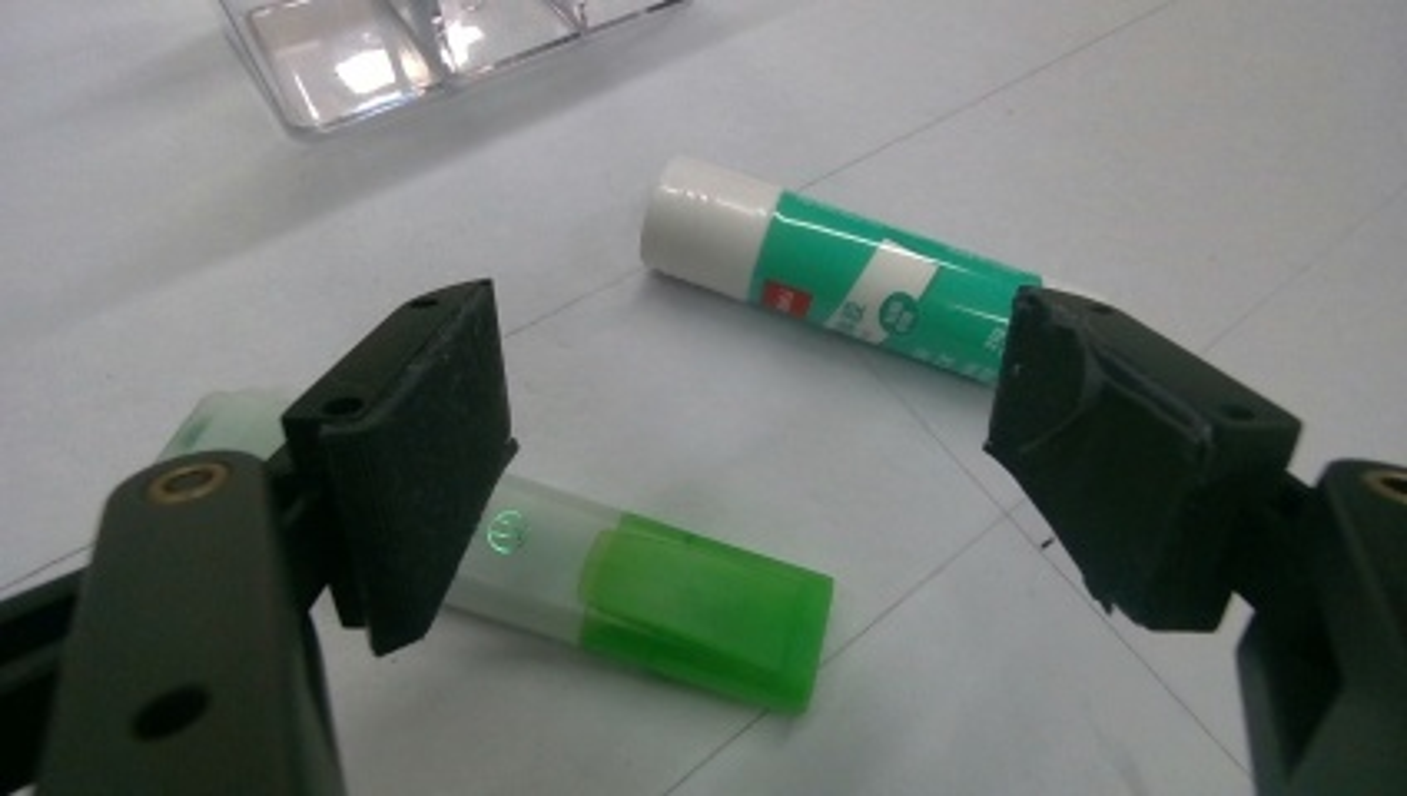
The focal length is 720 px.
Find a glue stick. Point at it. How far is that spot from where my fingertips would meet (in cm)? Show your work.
Where the fingertips would meet: pixel (735, 367), depth ≈ 10.8 cm
Glue stick: pixel (744, 240), depth ≈ 14.8 cm
Ahead = object depth − fingertip depth = 14.8 − 10.8 = 4.0 cm
Right of the fingertips ≈ 0.4 cm
Down from the fingertips ≈ -2.8 cm
Total distance = √(ahead² + right² + down²) = √(4.0² + 0.4² + (-2.8)²) = 4.9 cm
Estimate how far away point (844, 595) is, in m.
0.136
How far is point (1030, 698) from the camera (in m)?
0.129
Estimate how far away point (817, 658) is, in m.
0.118
